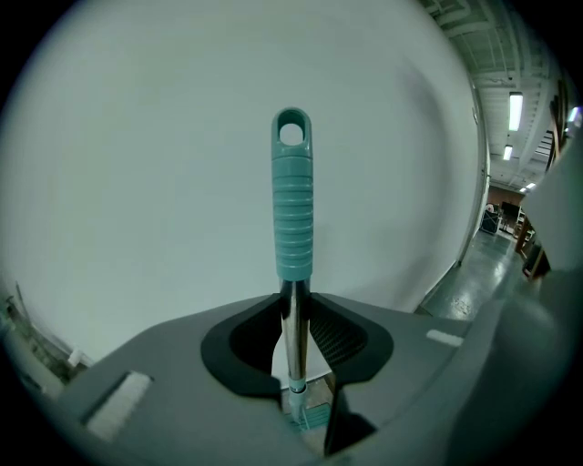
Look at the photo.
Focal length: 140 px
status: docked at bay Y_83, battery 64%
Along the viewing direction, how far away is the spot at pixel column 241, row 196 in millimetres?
~205 mm
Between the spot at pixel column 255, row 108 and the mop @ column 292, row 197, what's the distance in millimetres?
~218 mm
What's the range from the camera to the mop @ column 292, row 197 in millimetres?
~79 mm
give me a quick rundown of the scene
A gripper is in front of a large pale wall, with a long teal-handled tool standing upright between its dark fingers. To the right, there's an indoor space with a shiny floor and ceiling lights. Some blurry clutter sits along the left edge.
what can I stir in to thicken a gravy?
A cornstarch slurry
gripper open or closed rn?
Closed on the tool's shaft
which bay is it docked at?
It's docked at bay Y_83.
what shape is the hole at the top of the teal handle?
The hole is a rounded oval.
